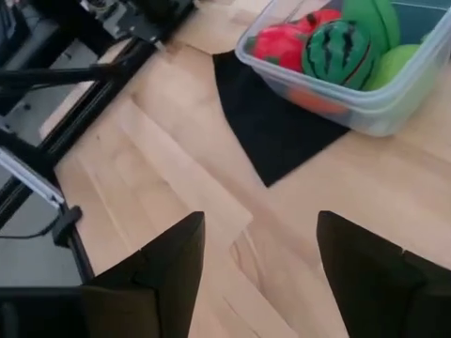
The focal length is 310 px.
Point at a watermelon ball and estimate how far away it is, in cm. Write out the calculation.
Location: (340, 54)
Endpoints: (307, 40), (376, 63)
Size in the image = √((376 - 307)² + (63 - 40)²) = 73 px
Actual size ≈ 5.6 cm
Distance from the camera = focal length × actual size / size in the image = 310 × 5.6 / 73 = 23.8 cm
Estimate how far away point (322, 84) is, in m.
0.230
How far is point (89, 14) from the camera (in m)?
0.830
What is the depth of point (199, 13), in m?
0.559
